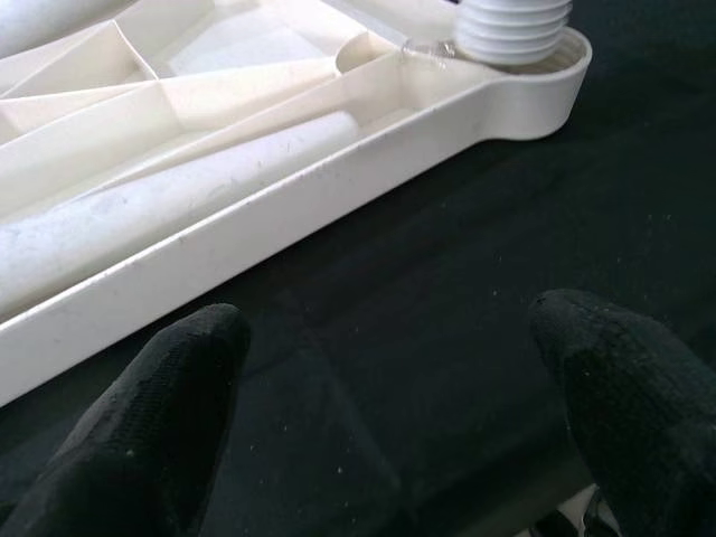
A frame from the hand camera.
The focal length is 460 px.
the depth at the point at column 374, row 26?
0.258 metres
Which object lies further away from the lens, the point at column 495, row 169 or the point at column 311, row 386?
the point at column 495, row 169
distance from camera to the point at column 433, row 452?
0.152 metres
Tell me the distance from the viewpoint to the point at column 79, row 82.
0.282 metres
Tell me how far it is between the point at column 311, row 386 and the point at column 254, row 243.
0.063 metres
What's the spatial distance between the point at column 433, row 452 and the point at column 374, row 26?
0.225 metres
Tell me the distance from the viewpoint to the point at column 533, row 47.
0.205 metres
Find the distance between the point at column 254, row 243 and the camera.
0.189 metres
